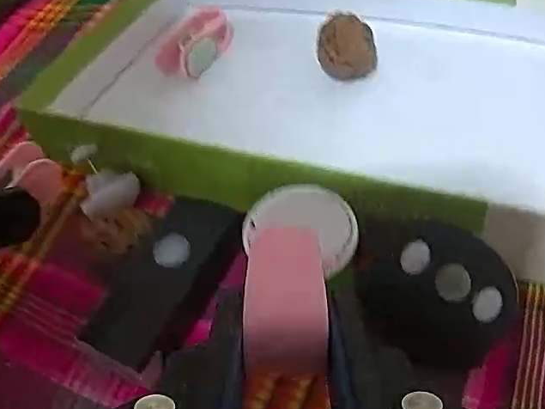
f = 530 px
Question: Which side edge of the image is the pink clip at 199,39 not nearer to than the pink roll at 285,323, right or left?
Answer: right

Question: If the camera were focused on the walnut at 348,55, would switching to the pink roll at 285,323 mean focusing farther away?
Answer: no

Question: Which side of the pink roll at 285,323 is the inner side, facing the pink clip at 199,39, in the image, right or left?
Answer: left

Question: If they were matching objects, which would take up more pixels in this wrist-camera shot, the pink roll at 285,323 or the pink clip at 199,39?
Answer: the pink roll

